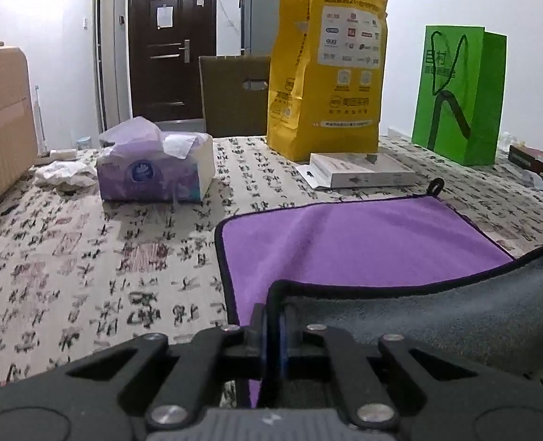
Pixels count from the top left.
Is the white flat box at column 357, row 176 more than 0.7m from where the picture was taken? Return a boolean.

false

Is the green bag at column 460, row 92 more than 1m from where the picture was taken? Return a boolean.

false

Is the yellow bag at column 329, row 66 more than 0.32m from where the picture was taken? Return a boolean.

true

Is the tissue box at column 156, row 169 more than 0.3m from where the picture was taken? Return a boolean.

true

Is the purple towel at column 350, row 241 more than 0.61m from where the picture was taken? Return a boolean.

false

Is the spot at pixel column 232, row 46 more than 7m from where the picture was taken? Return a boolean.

false

